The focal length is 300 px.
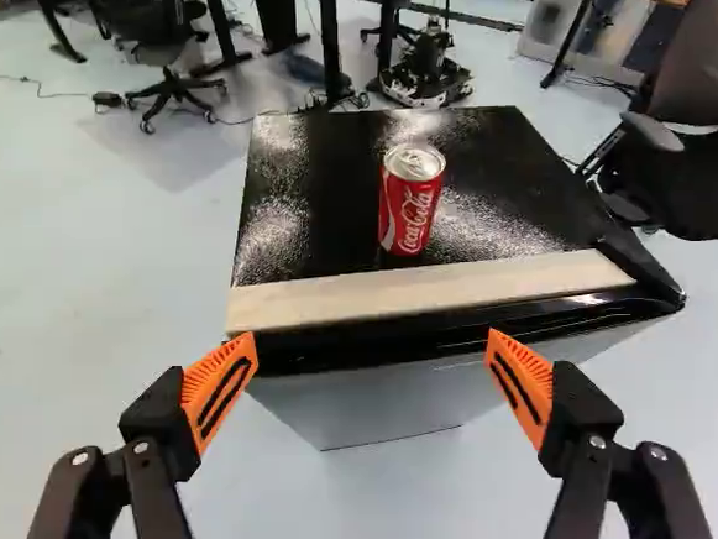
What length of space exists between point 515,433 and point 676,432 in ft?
1.851

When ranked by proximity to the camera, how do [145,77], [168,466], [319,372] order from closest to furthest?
1. [168,466]
2. [319,372]
3. [145,77]

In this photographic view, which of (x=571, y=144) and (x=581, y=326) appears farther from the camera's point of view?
(x=571, y=144)

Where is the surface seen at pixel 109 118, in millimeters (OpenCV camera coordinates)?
(-1661, -1008, 2011)

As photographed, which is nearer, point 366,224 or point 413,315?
point 413,315

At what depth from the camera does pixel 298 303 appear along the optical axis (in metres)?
0.287

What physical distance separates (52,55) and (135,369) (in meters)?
3.478

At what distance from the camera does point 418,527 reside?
779 mm

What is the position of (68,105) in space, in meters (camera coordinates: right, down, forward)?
(-2.063, -1.164, 2.128)

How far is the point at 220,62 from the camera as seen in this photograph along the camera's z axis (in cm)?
249.1

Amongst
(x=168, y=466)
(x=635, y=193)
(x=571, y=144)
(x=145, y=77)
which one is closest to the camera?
(x=168, y=466)

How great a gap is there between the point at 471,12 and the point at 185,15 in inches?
139.00

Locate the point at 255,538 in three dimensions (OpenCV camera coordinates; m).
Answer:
(-0.273, 0.708, 0.764)

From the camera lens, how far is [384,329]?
0.905ft

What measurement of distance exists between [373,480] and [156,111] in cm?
232.5

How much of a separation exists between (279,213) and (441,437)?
0.886 metres

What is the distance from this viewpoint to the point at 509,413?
959mm

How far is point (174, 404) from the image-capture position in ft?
0.391

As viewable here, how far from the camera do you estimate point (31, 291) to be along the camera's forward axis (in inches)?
47.90

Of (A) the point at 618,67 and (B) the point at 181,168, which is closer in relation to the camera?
(B) the point at 181,168

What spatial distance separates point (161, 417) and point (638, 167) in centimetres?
146.7

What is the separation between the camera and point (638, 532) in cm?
8.7

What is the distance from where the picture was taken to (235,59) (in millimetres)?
2556
